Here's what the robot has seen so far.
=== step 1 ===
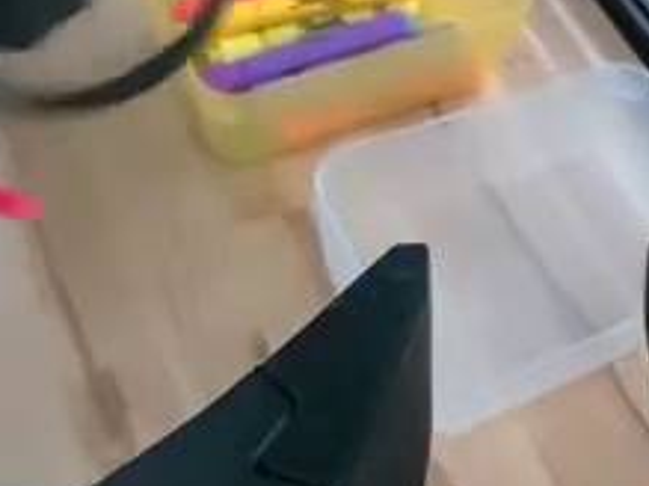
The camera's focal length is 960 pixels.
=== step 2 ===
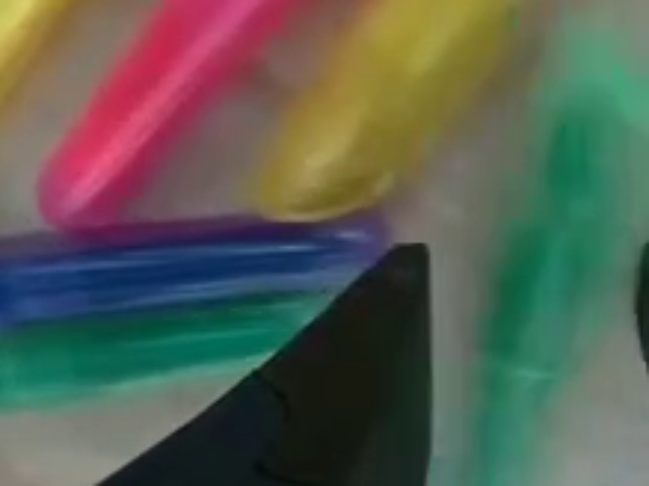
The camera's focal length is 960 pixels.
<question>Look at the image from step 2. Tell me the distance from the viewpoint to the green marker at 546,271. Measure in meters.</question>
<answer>0.110 m from the camera.</answer>
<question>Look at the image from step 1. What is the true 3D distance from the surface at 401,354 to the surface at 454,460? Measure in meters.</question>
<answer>0.360 m or so.</answer>
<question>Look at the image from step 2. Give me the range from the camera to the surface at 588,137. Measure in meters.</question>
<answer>0.102 m, roughly.</answer>
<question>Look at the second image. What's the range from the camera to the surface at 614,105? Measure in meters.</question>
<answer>That's 0.099 m.</answer>
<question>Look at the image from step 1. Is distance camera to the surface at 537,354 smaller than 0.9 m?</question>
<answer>Yes</answer>
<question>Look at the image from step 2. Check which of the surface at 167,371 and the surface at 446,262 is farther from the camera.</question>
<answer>The surface at 167,371 lies farther out.</answer>
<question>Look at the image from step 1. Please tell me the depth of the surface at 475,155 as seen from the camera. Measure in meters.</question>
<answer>Around 0.494 m.</answer>
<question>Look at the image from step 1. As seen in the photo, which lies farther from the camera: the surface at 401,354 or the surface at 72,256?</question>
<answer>Probably the surface at 72,256.</answer>
